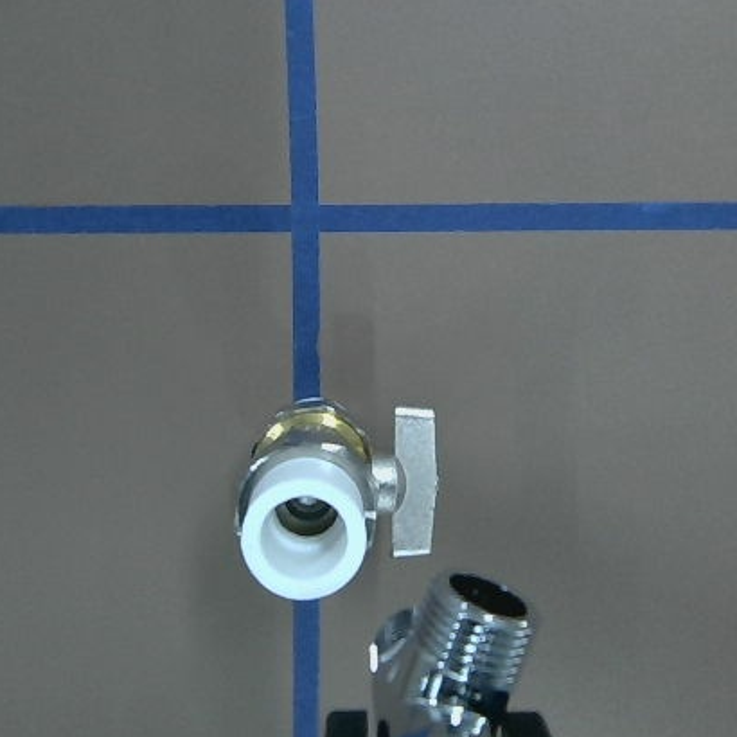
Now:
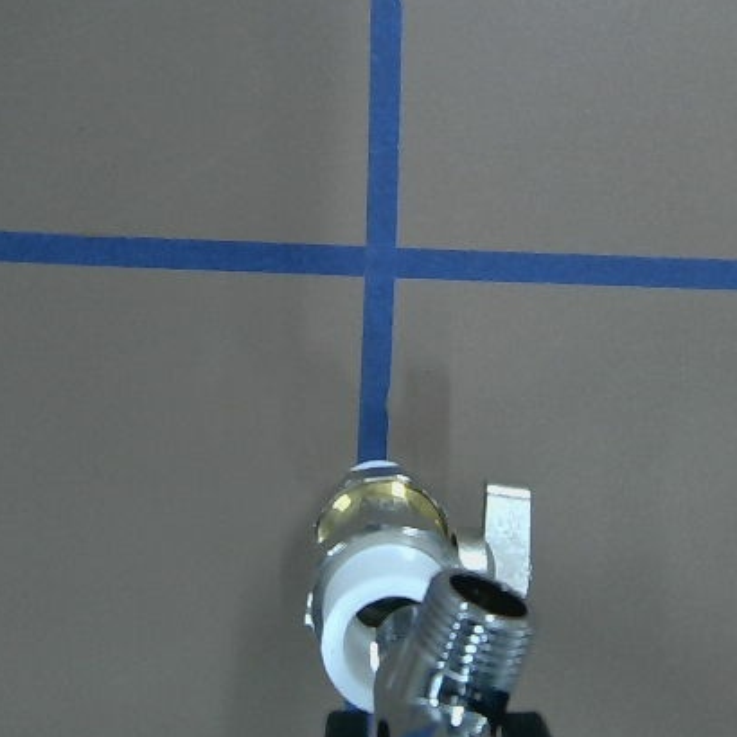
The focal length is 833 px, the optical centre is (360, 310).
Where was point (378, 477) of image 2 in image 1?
[306, 408]
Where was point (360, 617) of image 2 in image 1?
[279, 519]
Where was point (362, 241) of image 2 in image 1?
[288, 200]
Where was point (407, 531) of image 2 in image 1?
[324, 447]
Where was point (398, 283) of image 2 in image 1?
[322, 236]
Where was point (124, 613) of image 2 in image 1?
[92, 546]
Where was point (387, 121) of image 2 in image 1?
[305, 90]
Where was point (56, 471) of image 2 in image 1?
[23, 421]
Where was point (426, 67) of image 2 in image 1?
[338, 39]
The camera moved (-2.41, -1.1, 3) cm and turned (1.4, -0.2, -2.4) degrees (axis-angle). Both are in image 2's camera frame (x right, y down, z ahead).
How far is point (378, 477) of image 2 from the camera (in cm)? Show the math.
Same point in image 1: (306, 408)
Lens distortion: small
Without the rotation = (306, 408) rotated by (-1.4, 0.2, 2.4) degrees = (304, 426)
Parallax in x = 304 - 378 = -74 px
Pixels from centre = 304 - 360 = -56 px
Depth = (focal length × move right - pixels from centre × move ahead) / parallax = (833 × (-2.41) - (-56) × 3) / (-74) = (-2007.53 - (-168)) / (-74) = -1839.53 / (-74) = 24.9 cm
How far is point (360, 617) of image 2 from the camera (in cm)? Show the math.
Same point in image 1: (279, 519)
Lens distortion: small
Without the rotation = (279, 519) rotated by (-1.4, 0.2, 2.4) degrees = (272, 537)
Parallax in x = 272 - 360 = -88 px
Pixels from centre = 272 - 360 = -88 px
Depth = (focal length × move right - pixels from centre × move ahead) / parallax = (833 × (-2.41) - (-88) × 3) / (-88) = (-2007.53 - (-264)) / (-88) = -1743.53 / (-88) = 19.8 cm
